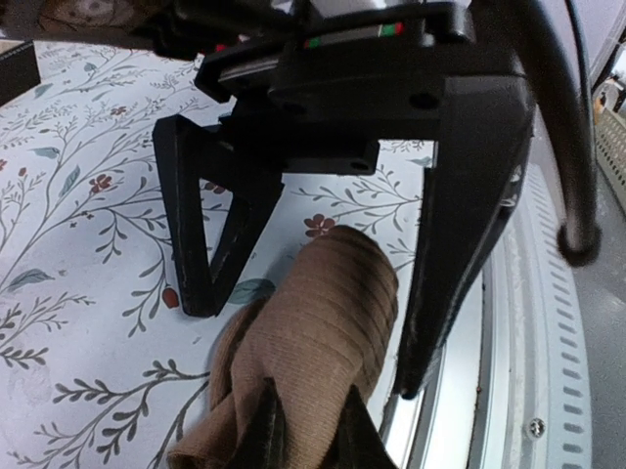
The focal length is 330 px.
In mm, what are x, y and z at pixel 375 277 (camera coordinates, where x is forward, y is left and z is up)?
(106, -21, -16)

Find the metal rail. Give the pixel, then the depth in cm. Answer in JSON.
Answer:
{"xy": [509, 342], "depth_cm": 14.9}

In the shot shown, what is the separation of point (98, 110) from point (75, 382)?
0.685 ft

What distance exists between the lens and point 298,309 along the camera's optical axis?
0.299ft

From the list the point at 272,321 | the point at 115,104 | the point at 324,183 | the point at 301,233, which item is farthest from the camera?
the point at 115,104

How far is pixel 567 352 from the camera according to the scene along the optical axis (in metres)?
0.149

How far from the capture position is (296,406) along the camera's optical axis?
0.074m

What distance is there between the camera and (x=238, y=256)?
0.469ft

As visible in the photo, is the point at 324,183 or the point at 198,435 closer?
the point at 198,435

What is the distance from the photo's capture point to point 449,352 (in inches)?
5.60

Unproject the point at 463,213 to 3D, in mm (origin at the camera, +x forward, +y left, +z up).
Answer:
(64, -32, 3)

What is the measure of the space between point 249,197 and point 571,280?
229 mm

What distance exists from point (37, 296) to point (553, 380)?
0.263 meters

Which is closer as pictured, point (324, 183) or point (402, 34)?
point (402, 34)

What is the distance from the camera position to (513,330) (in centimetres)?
15.4

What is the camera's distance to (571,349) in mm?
151

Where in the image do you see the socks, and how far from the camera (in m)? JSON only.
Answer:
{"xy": [324, 331], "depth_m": 0.086}

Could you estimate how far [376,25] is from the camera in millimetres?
75

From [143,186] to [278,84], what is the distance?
122mm
